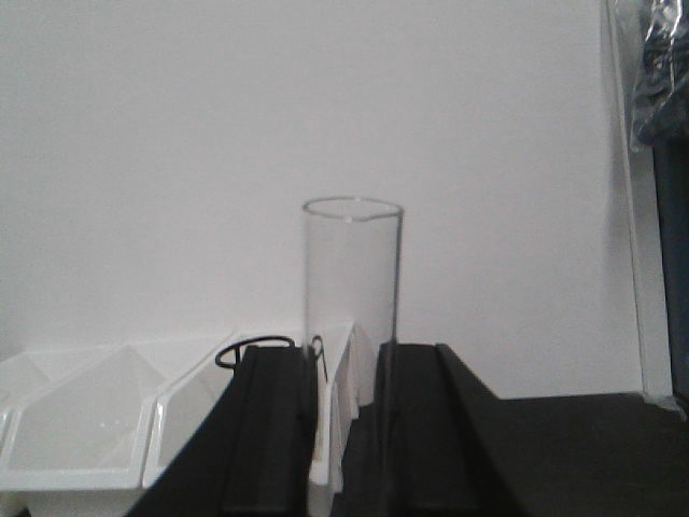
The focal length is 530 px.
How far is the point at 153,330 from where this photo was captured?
0.703m

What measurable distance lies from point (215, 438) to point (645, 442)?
54.1 cm

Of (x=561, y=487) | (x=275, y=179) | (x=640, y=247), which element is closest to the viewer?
(x=561, y=487)

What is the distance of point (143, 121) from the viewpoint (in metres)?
0.660

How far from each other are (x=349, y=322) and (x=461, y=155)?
0.508 metres

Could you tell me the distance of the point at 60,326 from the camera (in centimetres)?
72.8

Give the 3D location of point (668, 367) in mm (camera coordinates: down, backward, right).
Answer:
(135, -570, 344)

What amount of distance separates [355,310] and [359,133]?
51.6 centimetres

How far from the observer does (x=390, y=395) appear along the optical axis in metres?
0.093

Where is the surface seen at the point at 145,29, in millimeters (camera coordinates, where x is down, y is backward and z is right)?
(-253, -641, -236)

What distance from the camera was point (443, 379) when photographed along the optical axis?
0.319 feet

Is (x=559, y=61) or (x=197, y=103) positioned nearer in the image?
(x=559, y=61)

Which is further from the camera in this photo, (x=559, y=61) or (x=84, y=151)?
(x=84, y=151)

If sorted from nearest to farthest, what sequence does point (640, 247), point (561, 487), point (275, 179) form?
1. point (561, 487)
2. point (640, 247)
3. point (275, 179)

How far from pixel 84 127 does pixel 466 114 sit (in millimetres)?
469

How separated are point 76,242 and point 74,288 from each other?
62 millimetres

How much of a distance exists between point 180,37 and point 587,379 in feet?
2.018

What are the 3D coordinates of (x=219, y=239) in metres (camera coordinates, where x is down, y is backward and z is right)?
(-0.002, -0.664, -0.155)

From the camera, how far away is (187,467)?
0.245ft

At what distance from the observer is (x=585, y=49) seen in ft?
1.834

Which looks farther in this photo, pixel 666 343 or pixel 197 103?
pixel 197 103

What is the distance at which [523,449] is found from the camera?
77 mm

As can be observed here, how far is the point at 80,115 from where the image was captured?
674 mm
